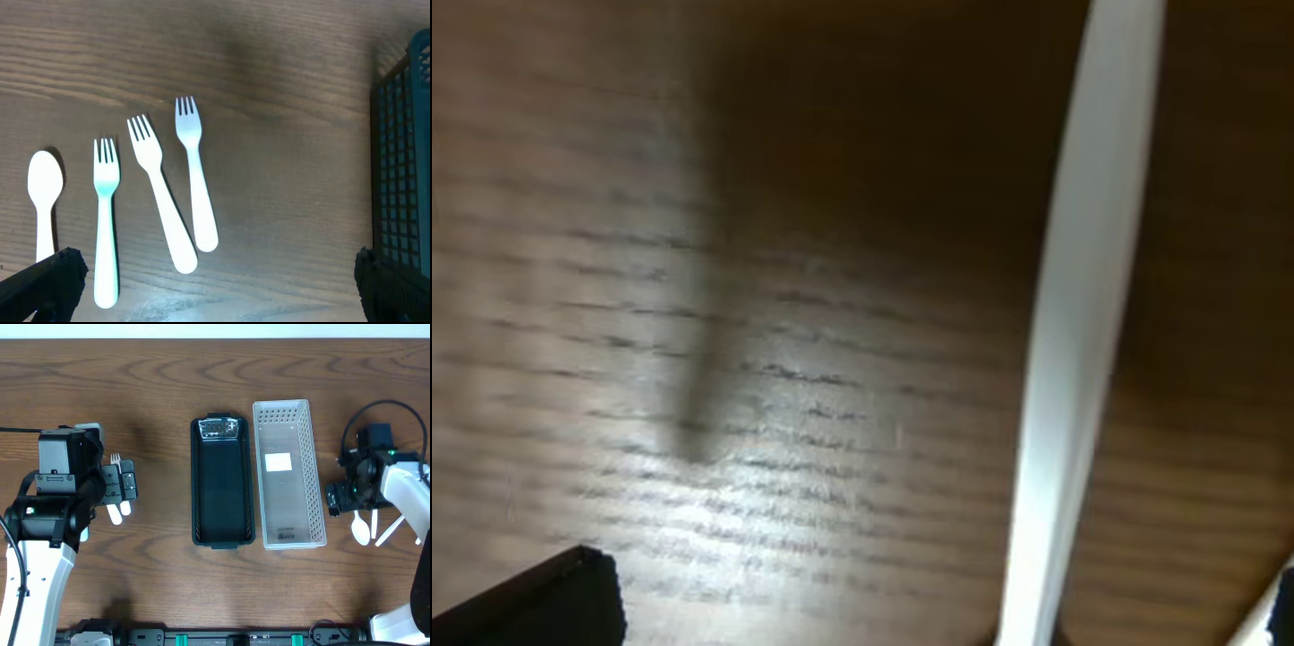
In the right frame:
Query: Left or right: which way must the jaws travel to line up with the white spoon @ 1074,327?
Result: right
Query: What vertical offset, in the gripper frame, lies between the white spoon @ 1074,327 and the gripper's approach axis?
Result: up by 29 mm
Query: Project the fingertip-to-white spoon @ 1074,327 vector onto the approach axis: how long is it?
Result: 26 mm
